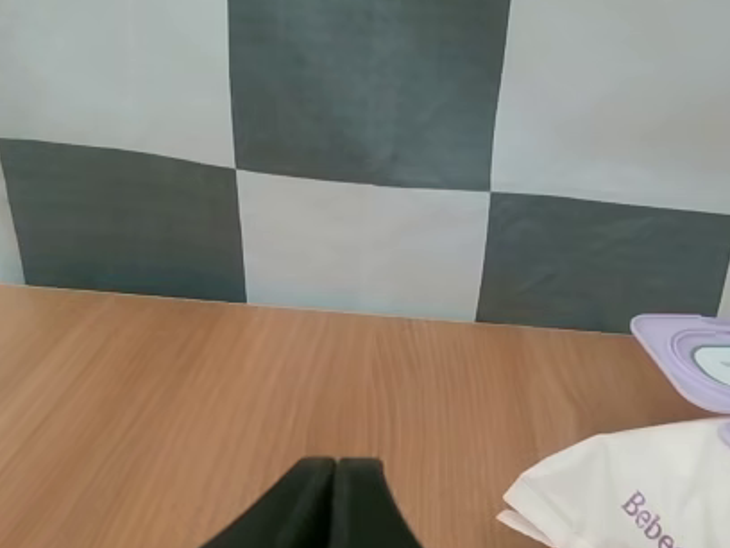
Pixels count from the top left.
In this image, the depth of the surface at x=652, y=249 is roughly 421mm.
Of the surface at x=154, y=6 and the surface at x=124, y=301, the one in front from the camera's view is the surface at x=154, y=6.
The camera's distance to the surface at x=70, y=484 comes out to 309mm.
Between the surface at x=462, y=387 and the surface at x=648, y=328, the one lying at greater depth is the surface at x=462, y=387.
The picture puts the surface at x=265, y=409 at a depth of 359mm.
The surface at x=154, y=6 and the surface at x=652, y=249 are 319mm apart.
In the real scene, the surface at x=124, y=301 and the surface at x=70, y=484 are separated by 165mm, point to point.
